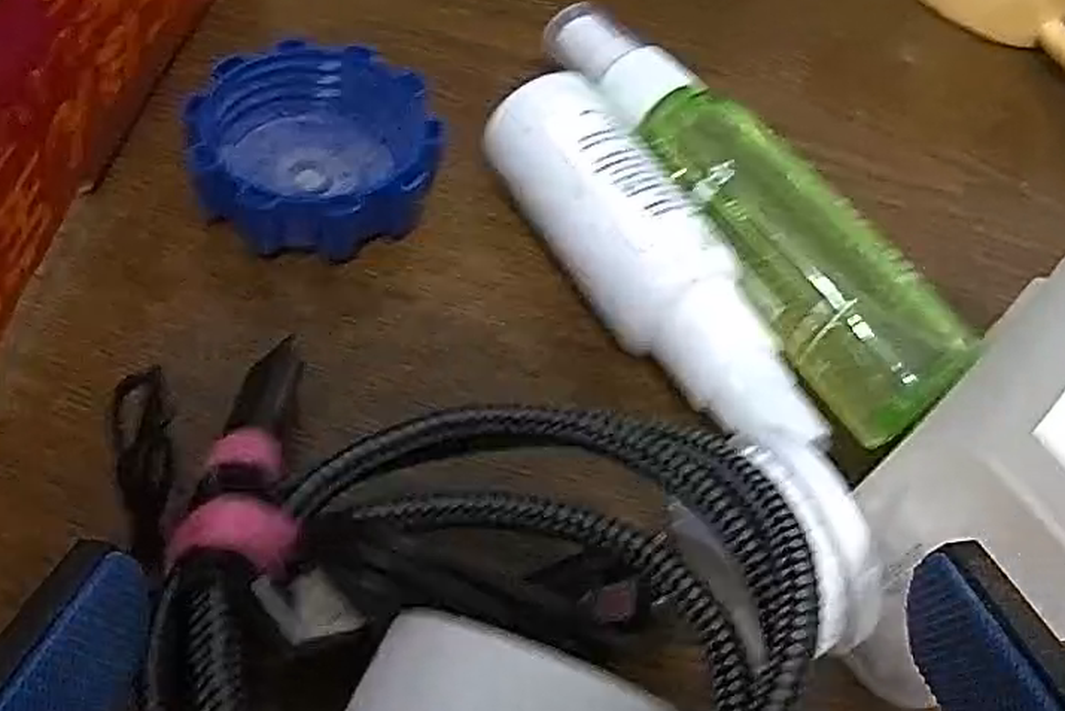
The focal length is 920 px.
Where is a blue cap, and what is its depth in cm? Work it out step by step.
Location: (316, 149)
Edges: (186, 141), (440, 157)
Apparent size = sqrt((440 - 186)^2 + (157 - 141)^2) = 255 px
Real size ≈ 5.2 cm
Distance = focal length * real size / apparent size = 920 * 5.2 / 255 = 18.8 cm
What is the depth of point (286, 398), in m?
0.150
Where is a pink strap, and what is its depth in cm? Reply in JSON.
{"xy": [249, 526], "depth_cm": 11.6}
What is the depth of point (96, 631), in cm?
8.9
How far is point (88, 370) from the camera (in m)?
0.157
